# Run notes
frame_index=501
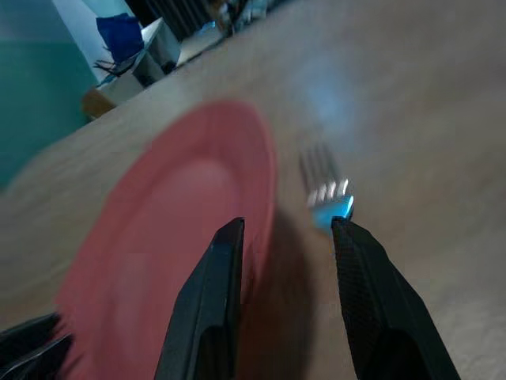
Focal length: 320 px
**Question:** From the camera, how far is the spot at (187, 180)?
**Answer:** 22.1 cm.

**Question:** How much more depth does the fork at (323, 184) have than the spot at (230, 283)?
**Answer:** 10.6 cm.

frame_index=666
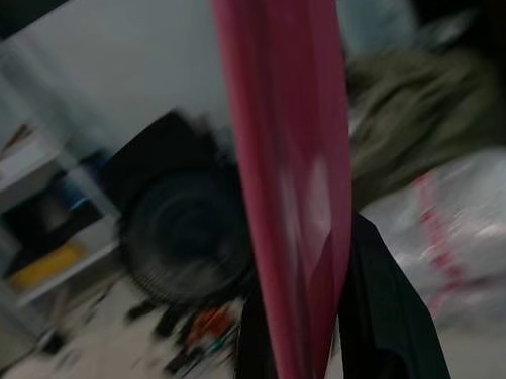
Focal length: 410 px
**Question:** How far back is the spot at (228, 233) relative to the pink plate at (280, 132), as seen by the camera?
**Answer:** 82.2 cm.

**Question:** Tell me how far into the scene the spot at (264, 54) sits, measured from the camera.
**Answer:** 7.1 cm.

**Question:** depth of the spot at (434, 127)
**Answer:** 91.9 cm.

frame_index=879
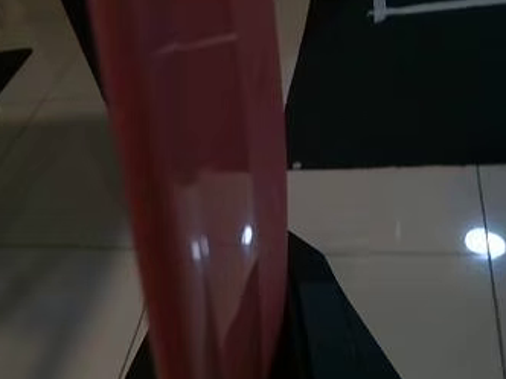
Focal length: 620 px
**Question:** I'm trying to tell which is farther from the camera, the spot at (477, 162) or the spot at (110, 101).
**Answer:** The spot at (477, 162).

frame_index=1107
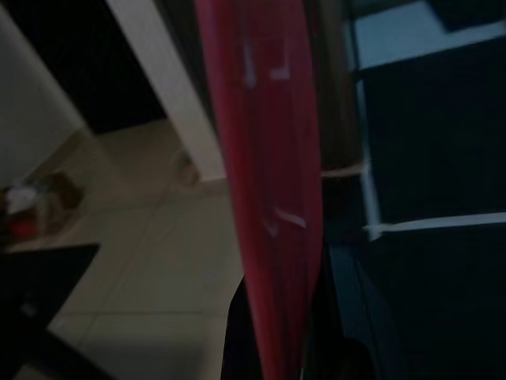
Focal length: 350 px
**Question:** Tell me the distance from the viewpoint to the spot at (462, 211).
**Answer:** 94.3 cm.

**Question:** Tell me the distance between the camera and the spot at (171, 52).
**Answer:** 108.6 cm.

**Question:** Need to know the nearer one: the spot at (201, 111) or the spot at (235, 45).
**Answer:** The spot at (235, 45).

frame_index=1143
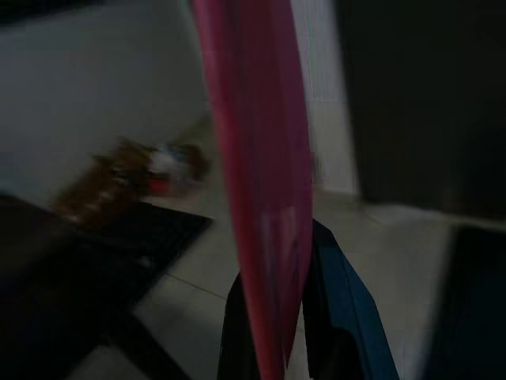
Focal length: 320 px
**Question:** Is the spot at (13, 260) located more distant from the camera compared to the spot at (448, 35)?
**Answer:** No.

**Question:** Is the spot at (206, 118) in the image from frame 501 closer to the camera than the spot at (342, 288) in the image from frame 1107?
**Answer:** No.

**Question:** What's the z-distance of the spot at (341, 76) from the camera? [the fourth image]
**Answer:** 103.7 cm.

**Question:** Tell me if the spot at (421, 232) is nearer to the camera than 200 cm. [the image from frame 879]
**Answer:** Yes.

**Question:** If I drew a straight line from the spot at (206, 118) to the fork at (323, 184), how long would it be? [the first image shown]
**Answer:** 7.8 cm.

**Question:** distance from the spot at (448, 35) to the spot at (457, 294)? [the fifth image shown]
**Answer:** 66.2 cm.

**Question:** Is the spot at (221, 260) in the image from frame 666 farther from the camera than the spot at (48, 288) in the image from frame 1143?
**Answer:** Yes.

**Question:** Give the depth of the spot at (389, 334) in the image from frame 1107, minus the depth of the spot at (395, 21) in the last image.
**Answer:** -74.8 cm.

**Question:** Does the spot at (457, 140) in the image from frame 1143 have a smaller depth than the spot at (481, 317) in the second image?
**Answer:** No.

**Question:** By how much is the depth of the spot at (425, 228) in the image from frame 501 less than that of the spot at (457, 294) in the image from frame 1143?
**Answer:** 71.5 cm.

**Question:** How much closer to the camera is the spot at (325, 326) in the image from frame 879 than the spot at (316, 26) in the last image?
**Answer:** 83.5 cm.

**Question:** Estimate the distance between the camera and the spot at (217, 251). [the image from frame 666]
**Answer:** 90.2 cm.

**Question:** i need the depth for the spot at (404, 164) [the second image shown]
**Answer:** 91.0 cm.

